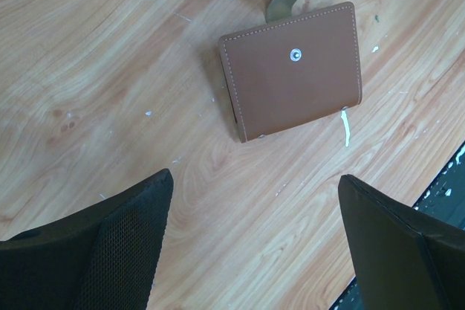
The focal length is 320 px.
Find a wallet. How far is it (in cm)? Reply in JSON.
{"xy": [291, 60], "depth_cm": 22.7}
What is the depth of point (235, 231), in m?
0.260
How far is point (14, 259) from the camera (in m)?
0.052
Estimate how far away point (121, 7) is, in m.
0.216
